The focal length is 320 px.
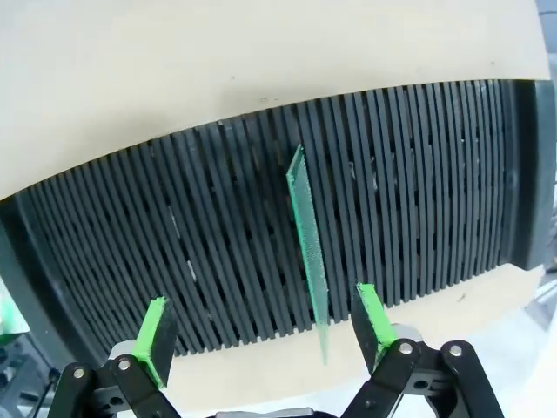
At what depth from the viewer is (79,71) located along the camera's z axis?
0.184 metres

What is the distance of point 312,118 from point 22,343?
6.451 ft

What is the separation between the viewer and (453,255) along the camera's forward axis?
0.245 metres

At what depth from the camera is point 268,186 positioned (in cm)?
20.8

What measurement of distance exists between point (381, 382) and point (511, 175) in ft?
0.790

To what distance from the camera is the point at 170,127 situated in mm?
208

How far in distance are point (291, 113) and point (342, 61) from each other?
0.060 metres

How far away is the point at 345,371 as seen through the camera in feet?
0.999

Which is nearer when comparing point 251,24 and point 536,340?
point 251,24

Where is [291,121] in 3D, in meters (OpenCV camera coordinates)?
(0.007, -0.060, 0.194)

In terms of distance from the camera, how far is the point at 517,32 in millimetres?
202

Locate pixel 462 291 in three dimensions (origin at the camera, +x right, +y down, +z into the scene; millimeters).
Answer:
(194, 81, 288)

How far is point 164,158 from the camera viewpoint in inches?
7.68

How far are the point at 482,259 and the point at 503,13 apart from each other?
0.780 feet

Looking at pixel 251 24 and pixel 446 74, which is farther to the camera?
pixel 446 74

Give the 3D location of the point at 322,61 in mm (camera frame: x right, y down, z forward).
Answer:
(30, -109, 203)

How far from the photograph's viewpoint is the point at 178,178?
199 mm

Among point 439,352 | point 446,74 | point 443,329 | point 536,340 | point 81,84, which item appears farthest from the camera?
point 536,340

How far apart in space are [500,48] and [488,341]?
1.610 metres

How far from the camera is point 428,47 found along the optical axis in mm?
205

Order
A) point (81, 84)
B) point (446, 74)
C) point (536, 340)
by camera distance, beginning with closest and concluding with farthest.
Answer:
point (81, 84)
point (446, 74)
point (536, 340)

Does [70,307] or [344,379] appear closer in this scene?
[70,307]
